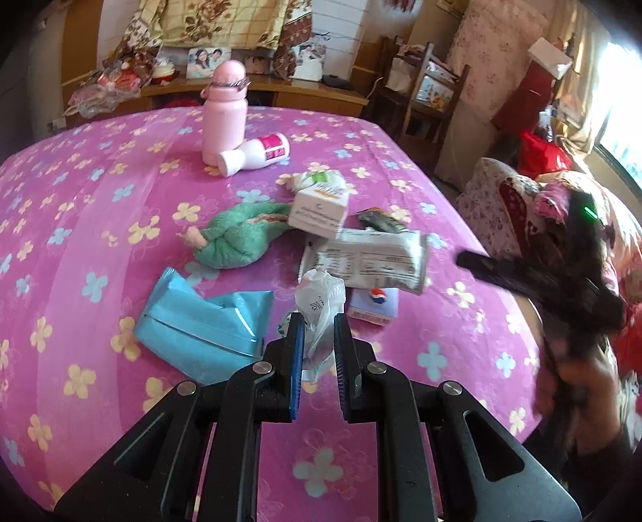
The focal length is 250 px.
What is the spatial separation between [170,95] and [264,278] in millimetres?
1406

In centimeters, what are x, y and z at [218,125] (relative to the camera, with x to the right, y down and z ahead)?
(-14.4, -19.8, 29.6)

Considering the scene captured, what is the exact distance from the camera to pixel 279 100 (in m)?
1.137

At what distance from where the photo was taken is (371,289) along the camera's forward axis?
0.236m

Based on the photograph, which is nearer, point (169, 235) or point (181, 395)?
point (181, 395)

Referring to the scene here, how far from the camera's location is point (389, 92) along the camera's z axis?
1.268 metres

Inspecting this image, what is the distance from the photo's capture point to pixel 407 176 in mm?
490

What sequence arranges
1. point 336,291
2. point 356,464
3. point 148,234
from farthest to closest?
point 148,234
point 356,464
point 336,291

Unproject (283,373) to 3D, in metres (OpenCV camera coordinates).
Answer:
(-0.012, 0.039, 0.080)

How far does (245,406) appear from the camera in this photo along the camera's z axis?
6.0 centimetres

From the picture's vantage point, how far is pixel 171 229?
0.252m

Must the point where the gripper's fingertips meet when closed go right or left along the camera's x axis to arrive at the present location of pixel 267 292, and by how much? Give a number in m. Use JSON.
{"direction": "left", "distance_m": 0.042}

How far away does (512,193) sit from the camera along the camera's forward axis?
2.223 feet

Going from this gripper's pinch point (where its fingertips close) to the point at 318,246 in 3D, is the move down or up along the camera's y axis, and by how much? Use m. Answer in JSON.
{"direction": "up", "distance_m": 0.051}

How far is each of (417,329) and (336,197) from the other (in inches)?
6.40

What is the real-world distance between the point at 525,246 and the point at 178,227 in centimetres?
97.4

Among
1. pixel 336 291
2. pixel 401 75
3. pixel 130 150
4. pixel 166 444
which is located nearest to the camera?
pixel 166 444

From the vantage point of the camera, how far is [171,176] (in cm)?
31.5

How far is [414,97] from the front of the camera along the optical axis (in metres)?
1.121

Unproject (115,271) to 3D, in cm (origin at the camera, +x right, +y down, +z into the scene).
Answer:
(-21.6, 1.0, 19.8)

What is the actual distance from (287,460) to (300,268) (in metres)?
0.177

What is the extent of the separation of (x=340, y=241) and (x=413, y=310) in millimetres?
113

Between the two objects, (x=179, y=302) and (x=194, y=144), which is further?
(x=194, y=144)

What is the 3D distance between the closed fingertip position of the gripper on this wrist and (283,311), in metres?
0.099

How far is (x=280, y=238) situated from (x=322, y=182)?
117 millimetres

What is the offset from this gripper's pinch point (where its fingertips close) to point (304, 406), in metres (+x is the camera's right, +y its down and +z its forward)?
(-0.010, 0.079, 0.041)
